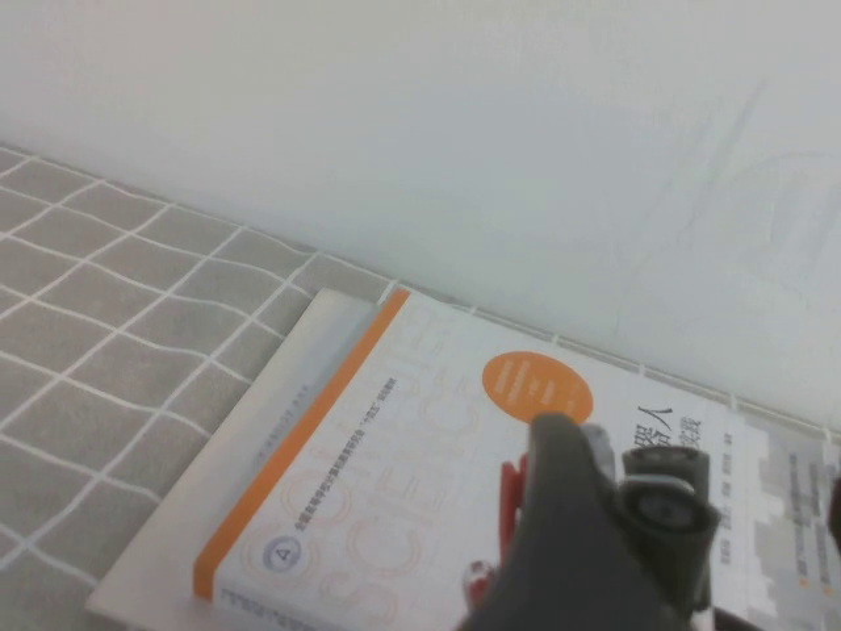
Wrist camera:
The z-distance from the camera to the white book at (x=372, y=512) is 28.7 cm.
